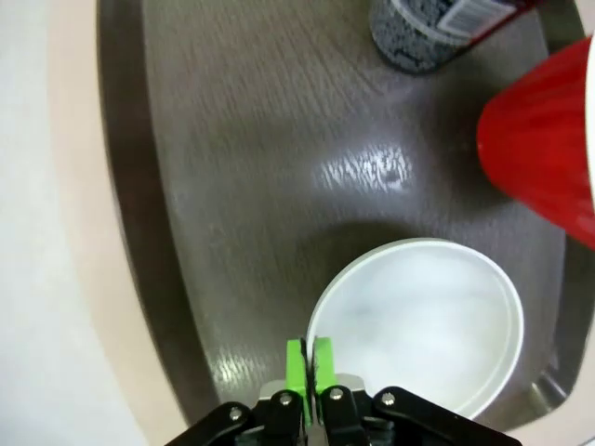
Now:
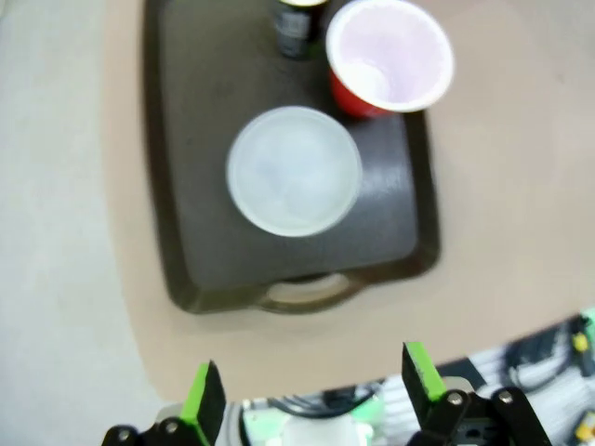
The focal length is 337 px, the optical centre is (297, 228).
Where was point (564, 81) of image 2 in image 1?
out of view
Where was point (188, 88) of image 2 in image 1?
[195, 126]
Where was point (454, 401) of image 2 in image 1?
on the gripper
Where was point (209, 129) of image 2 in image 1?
[243, 212]
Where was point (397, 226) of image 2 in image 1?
[527, 351]
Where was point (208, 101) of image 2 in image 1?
[237, 155]
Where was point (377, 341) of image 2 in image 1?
out of view
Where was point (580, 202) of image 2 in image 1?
out of view
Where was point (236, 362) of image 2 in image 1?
out of view
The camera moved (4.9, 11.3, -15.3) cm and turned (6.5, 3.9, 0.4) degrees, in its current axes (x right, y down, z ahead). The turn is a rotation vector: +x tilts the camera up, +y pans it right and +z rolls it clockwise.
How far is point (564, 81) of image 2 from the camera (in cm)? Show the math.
Same point in image 1: out of view, so can't triangulate
Depth ~ 33.6 cm
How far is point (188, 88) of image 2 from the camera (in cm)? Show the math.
Same point in image 1: (195, 126)
Lens distortion: too large to triangulate
Depth ~ 32.2 cm
